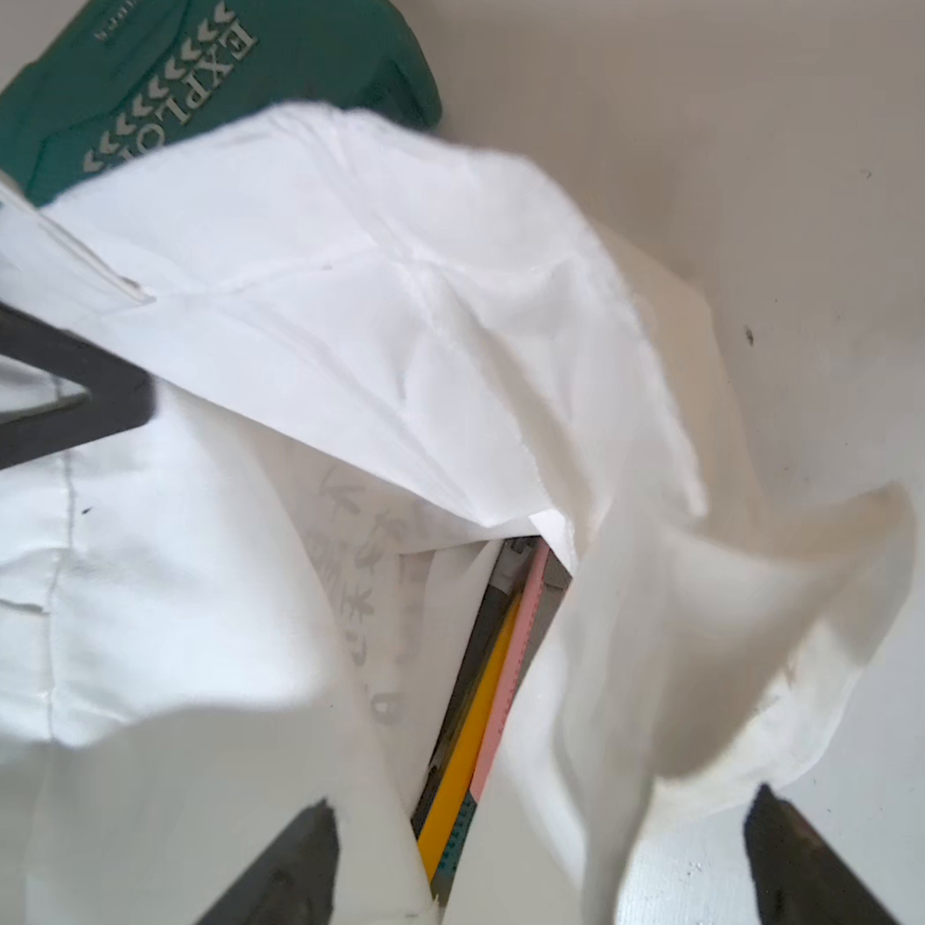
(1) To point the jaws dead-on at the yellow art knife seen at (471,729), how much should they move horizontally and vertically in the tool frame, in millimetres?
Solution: Left by 34 mm, down by 150 mm
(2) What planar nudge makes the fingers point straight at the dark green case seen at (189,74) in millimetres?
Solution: Left by 202 mm, up by 145 mm
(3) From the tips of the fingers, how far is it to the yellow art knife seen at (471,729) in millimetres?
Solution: Approx. 229 mm
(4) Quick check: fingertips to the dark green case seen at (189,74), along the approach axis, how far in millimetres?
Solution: Approx. 343 mm
